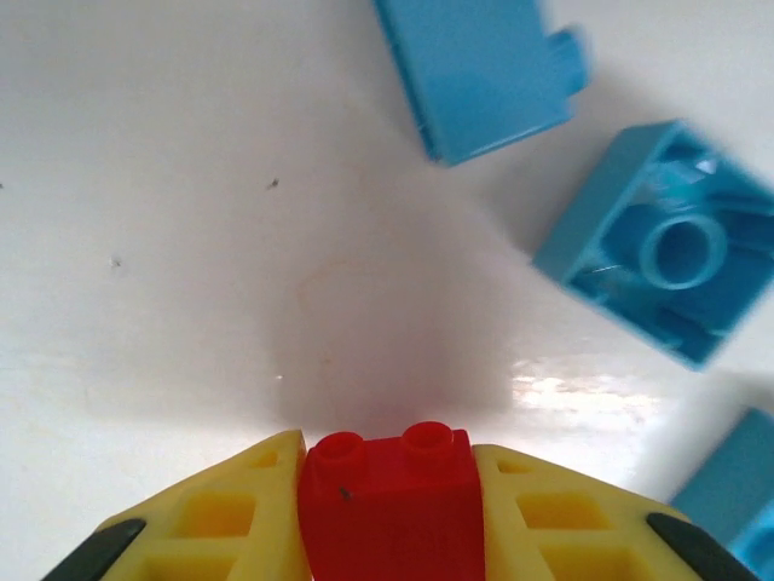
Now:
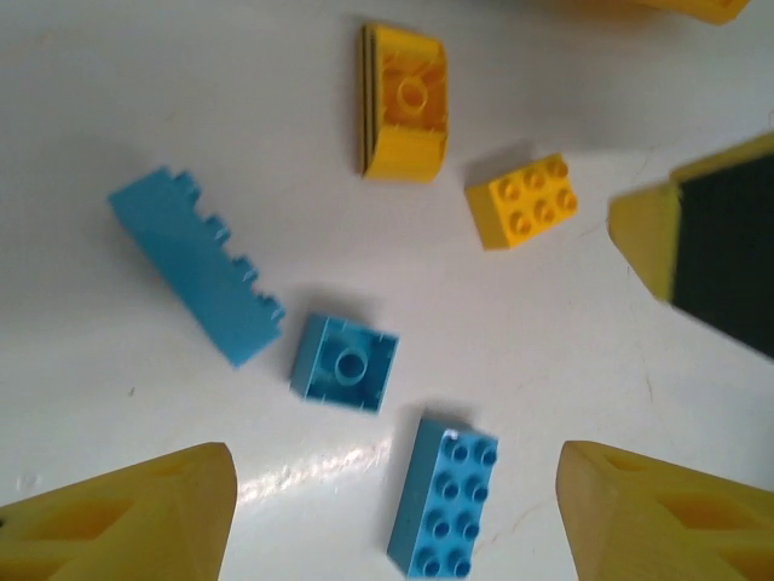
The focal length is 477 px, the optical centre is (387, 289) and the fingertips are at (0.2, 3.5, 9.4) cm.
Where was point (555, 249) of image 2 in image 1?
out of view
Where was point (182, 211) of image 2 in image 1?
out of view
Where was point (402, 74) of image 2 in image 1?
out of view
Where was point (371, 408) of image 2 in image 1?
[693, 357]
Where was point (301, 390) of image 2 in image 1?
[554, 273]
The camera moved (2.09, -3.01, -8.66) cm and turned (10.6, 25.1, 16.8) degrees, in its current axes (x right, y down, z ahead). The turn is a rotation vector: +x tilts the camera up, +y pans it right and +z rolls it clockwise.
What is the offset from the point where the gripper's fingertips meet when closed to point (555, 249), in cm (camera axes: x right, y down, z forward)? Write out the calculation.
Match in image 1: out of view, so can't triangulate
Estimated depth ≈ 25.3 cm
Right of the camera = (x - centre x) · depth / focal length = (555 - 387) · 25.3 / 477 = 8.9 cm
Down from the camera = (y - centre y) · depth / focal length = (249 - 289) · 25.3 / 477 = -2.1 cm
Offset = (right, down, depth) - fingertips = (8.9, -2.1, 25.3) - (0.2, 3.5, 9.4) = (8.7, -5.6, 15.9) cm
Between the fingers? no
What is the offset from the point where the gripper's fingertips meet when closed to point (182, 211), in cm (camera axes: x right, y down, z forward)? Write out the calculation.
Match in image 1: out of view, so can't triangulate
Estimated depth ≈ 14.2 cm
Right of the camera = (x - centre x) · depth / focal length = (182 - 387) · 14.2 / 477 = -6.1 cm
Down from the camera = (y - centre y) · depth / focal length = (211 - 289) · 14.2 / 477 = -2.3 cm
Offset = (right, down, depth) - fingertips = (-6.1, -2.3, 14.2) - (0.2, 3.5, 9.4) = (-6.3, -5.8, 4.8) cm
Between the fingers? no
